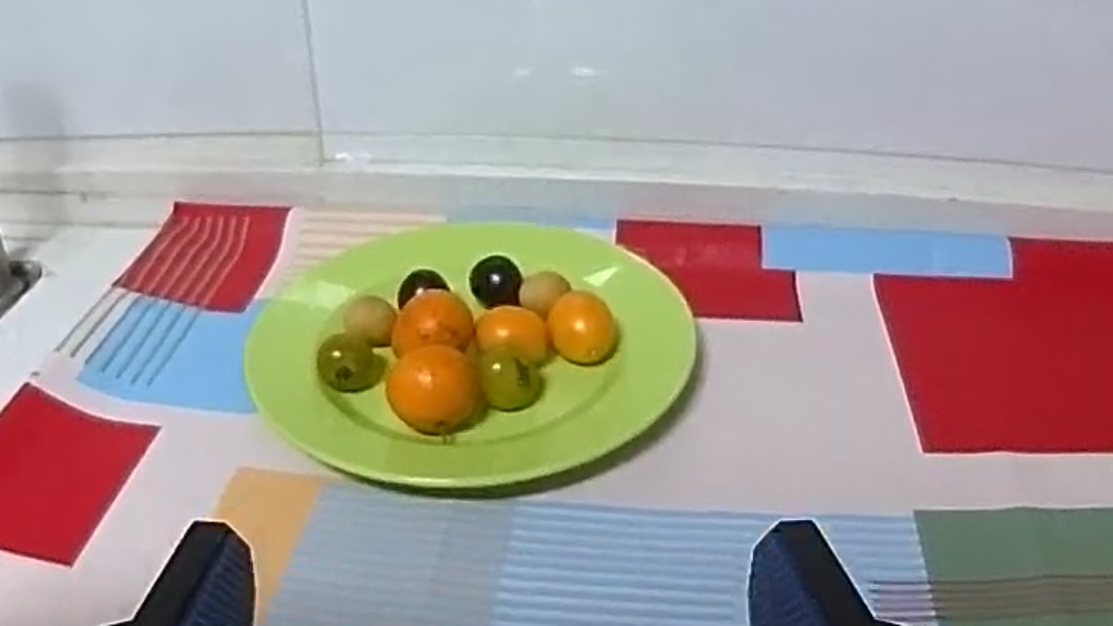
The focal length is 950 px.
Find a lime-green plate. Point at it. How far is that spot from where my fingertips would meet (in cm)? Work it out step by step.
Where the fingertips would meet: pixel (509, 540), depth: about 12.9 cm
Lime-green plate: pixel (636, 398), depth: about 41.6 cm
Forward = object depth - fingertip depth = 41.6 - 12.9 = 28.7 cm
Right of the fingertips: about 5.9 cm
Down from the fingertips: about 1.6 cm
Total distance = sqrt(forward^2 + right^2 + down^2) = sqrt(28.7^2 + 5.9^2 + 1.6^2) = 29.3 cm
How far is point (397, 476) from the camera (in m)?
0.375
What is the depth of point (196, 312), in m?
0.519
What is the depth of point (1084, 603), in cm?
30.7
